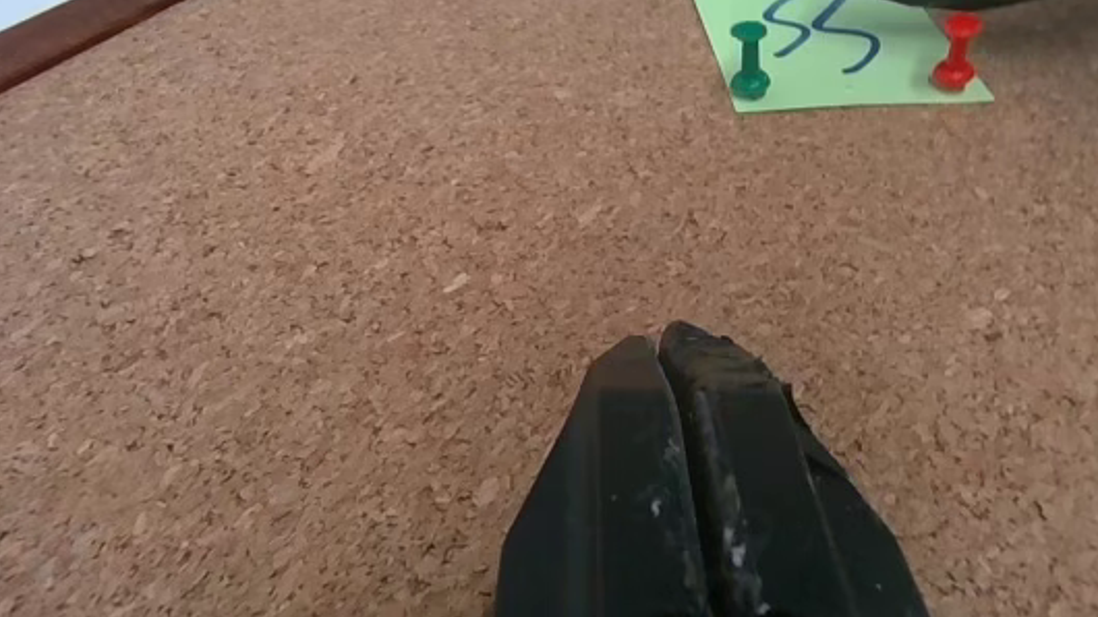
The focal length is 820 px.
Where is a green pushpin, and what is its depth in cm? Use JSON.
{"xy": [750, 83], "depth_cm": 15.8}
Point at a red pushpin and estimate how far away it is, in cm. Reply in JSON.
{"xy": [954, 73], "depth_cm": 16.0}
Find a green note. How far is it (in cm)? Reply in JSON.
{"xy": [838, 46], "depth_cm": 17.4}
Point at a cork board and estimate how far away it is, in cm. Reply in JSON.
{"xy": [291, 259], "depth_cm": 12.7}
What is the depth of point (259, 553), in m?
0.093
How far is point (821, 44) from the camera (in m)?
0.174
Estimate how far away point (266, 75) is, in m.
0.163
